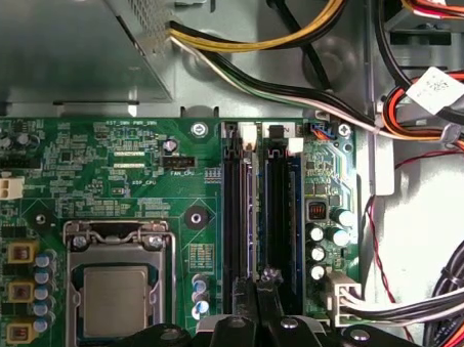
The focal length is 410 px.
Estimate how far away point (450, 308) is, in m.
0.151
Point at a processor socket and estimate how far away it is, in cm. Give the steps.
Position in the image: (114, 300)
Edges: (65, 291), (175, 289)
Apparent size = sqrt((175 - 65)^2 + (291 - 289)^2) = 110 px
Real size: about 5.1 cm
Distance = focal length * real size / apparent size = 410 * 5.1 / 110 = 19.0 cm
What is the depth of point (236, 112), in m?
0.213
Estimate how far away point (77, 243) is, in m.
0.193
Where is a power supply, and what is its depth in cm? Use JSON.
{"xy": [7, 19], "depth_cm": 8.8}
